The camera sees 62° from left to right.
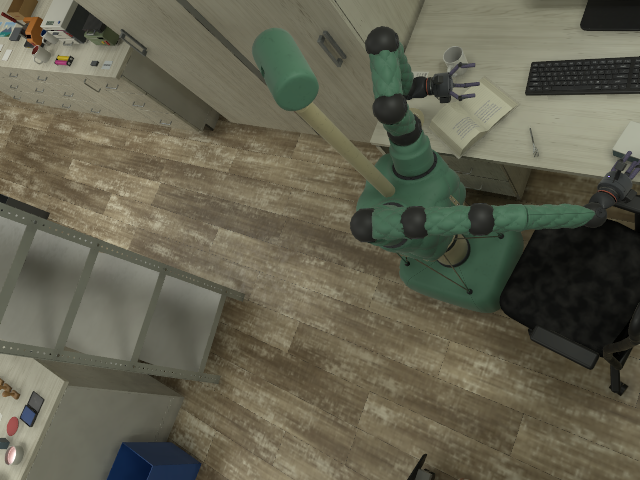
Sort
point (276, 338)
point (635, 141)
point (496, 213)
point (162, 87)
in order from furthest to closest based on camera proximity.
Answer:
point (162, 87)
point (276, 338)
point (635, 141)
point (496, 213)

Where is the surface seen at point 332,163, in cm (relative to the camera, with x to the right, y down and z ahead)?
(7.8, -47.7, 332.5)

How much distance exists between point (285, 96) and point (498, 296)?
156.3cm

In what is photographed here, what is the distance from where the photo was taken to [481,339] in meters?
2.541

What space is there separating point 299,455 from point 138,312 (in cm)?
113.0

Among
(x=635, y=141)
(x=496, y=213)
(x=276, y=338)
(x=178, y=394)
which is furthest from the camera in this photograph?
(x=178, y=394)

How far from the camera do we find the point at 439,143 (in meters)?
2.124

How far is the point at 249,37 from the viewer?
2.419 m

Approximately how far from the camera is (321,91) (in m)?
2.695

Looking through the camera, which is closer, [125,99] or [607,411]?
[607,411]

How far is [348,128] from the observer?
3053mm

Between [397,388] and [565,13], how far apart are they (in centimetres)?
181.2

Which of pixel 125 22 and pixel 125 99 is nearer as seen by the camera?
pixel 125 22

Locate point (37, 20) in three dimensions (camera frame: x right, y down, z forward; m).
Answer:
(-2.015, -1.566, 3.805)

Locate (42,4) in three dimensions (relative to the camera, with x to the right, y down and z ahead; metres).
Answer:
(-2.155, -1.828, 4.141)

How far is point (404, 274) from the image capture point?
2.634 m

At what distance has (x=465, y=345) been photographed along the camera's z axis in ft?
8.430

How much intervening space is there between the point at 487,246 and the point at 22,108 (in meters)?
5.233

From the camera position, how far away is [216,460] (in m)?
3.068

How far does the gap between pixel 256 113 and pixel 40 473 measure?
233.0 centimetres

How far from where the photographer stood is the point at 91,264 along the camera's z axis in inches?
95.97

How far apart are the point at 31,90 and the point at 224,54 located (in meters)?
2.908

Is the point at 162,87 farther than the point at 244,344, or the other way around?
the point at 162,87
